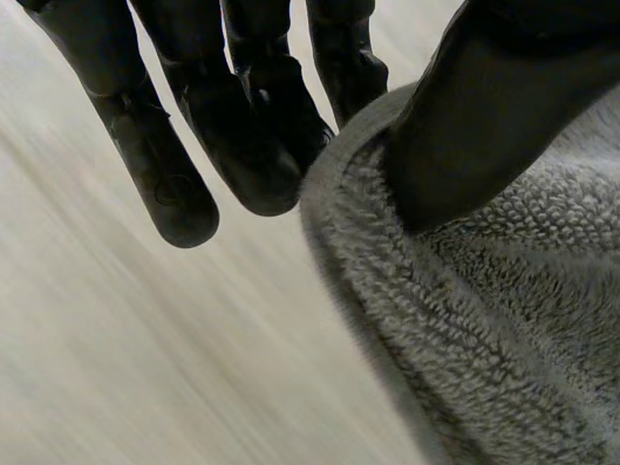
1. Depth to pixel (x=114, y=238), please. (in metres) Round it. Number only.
0.54
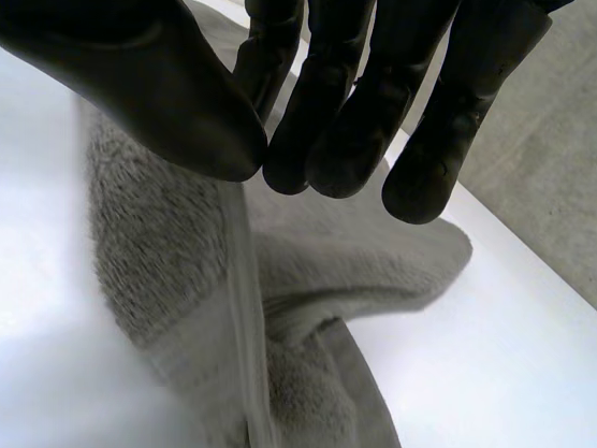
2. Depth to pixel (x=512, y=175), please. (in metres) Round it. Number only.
0.65
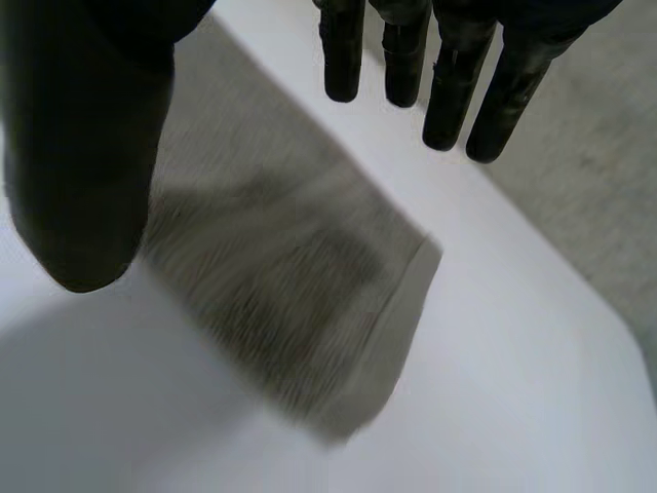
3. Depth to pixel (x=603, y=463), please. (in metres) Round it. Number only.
0.35
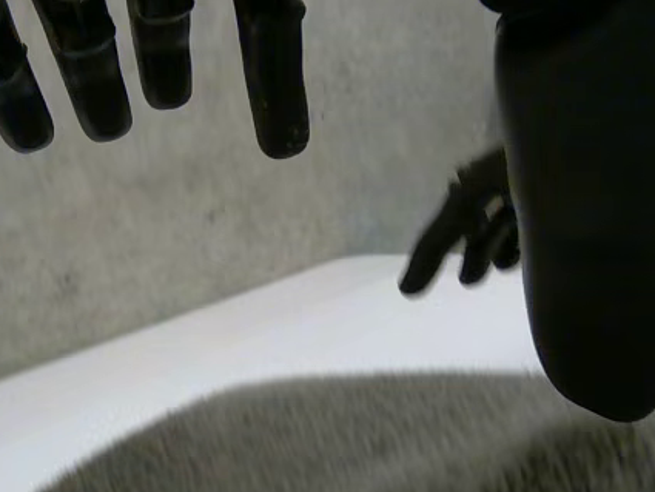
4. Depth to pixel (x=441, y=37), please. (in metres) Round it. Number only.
1.12
